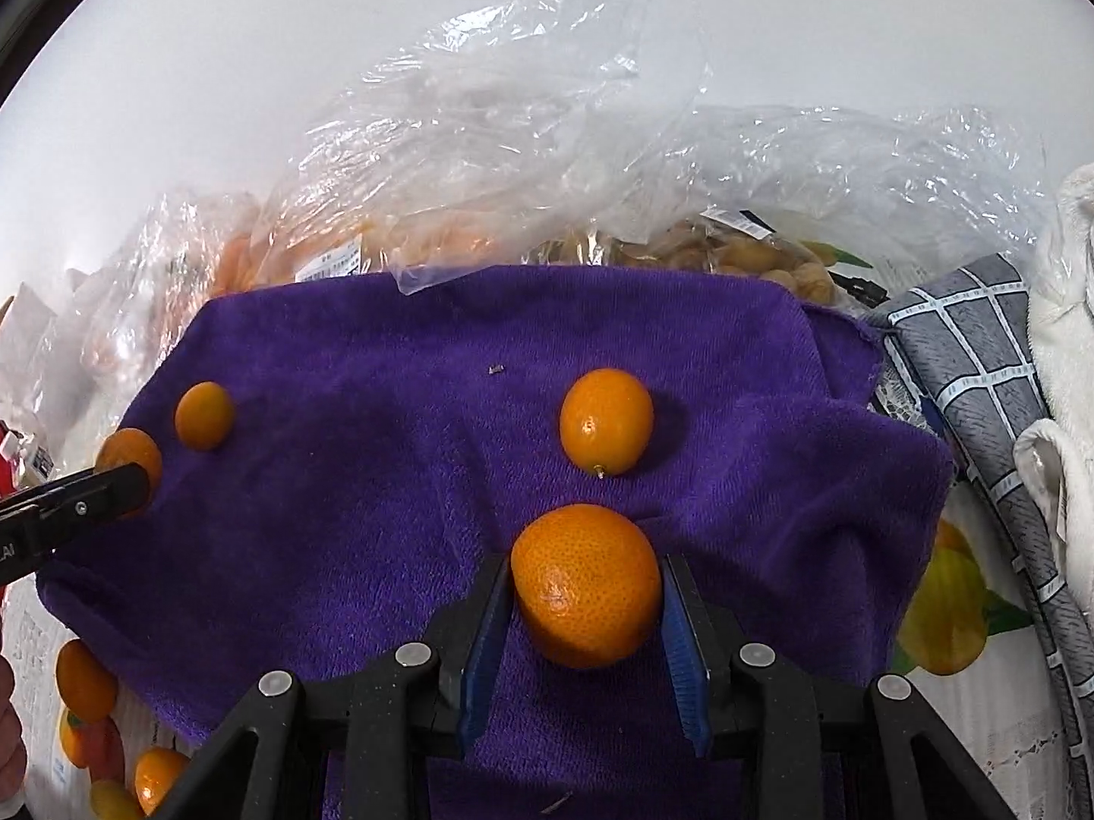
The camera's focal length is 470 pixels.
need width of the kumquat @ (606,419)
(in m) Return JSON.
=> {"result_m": 0.030}
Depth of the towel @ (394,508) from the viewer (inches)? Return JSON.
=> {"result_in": 6.2}
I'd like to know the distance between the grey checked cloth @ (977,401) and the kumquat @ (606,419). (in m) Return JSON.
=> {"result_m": 0.147}
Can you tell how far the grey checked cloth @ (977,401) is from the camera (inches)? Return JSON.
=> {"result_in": 5.3}
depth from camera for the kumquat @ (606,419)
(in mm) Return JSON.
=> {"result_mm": 146}
